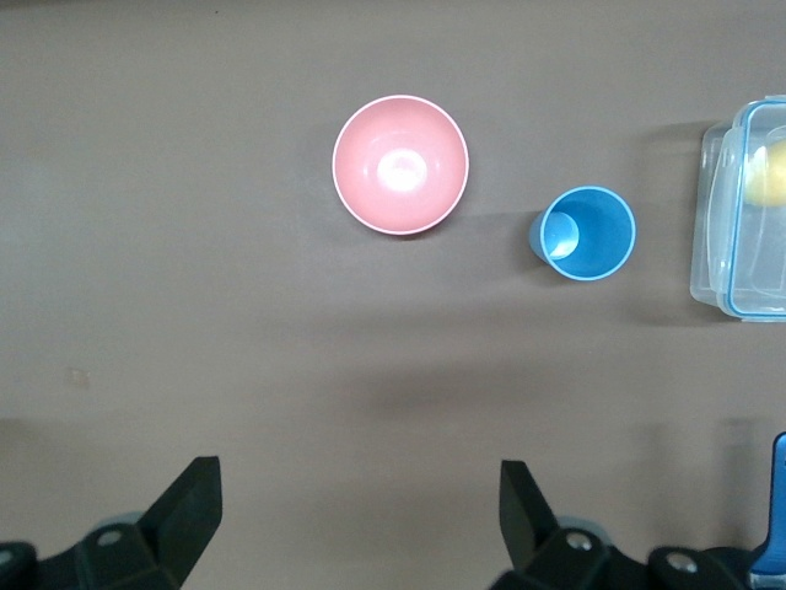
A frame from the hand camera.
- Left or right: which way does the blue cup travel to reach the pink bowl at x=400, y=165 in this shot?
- Left.
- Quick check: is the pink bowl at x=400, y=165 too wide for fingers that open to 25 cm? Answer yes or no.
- No.
